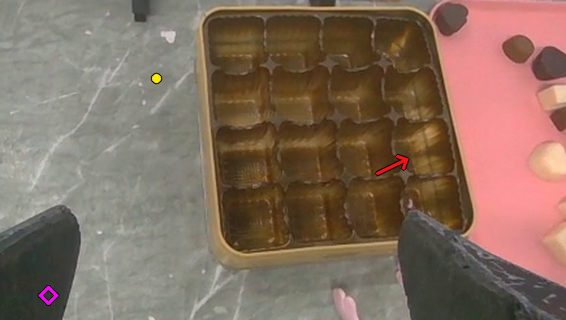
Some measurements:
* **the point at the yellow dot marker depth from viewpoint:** 43.8cm
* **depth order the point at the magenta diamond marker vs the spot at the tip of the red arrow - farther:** The spot at the tip of the red arrow
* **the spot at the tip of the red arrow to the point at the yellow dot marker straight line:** 20.3cm
